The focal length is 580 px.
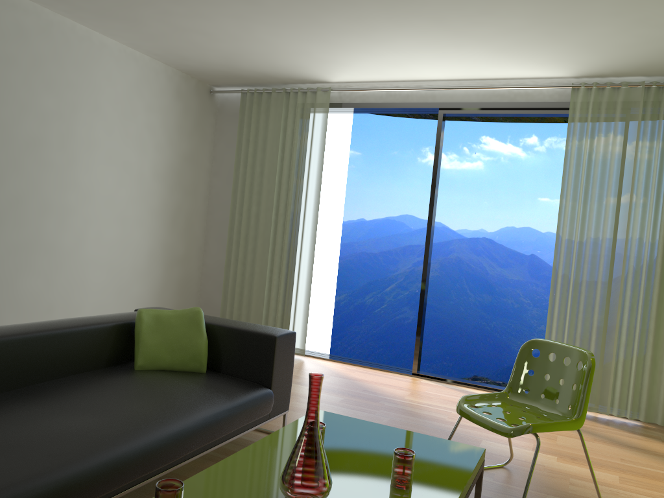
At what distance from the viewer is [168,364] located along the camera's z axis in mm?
3097

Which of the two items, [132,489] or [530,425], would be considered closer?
[132,489]

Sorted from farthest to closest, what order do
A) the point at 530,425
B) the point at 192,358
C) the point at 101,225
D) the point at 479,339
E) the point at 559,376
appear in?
the point at 479,339, the point at 101,225, the point at 192,358, the point at 559,376, the point at 530,425

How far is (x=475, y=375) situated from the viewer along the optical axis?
11.0 meters

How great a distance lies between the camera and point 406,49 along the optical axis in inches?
169

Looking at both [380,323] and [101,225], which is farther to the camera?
[380,323]

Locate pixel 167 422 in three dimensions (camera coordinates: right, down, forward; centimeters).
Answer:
(-68, 72, 238)

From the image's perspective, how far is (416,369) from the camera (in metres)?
5.23

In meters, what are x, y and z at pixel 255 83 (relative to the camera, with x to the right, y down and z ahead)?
(-0.76, -1.65, 5.73)

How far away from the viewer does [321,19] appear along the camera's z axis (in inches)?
152

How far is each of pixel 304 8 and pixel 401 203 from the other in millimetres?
7849

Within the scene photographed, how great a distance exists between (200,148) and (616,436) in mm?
4525

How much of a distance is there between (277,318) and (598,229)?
2.96m

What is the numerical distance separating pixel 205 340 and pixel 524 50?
2962 millimetres

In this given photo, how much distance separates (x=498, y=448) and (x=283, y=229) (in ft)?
9.75

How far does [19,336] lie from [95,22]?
9.26ft

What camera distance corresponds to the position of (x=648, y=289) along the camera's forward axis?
4.35 meters

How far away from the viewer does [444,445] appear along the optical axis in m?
2.45

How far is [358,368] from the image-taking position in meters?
5.31

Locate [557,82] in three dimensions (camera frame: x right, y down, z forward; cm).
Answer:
(185, -137, 473)

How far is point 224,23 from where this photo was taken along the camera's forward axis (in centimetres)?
414

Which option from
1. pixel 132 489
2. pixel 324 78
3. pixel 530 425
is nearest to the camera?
pixel 132 489
